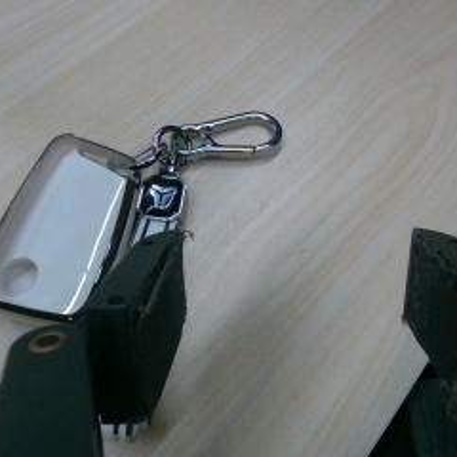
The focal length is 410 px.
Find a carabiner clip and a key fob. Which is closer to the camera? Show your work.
Carabiner clip: at (200, 130), depth ~ 16.9 cm
Key fob: at (61, 235), depth ~ 13.8 cm
Compare the depths: 13.8 < 16.9
Closer: key fob
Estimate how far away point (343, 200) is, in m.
0.165
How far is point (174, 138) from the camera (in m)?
0.164
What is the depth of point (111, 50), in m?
0.188
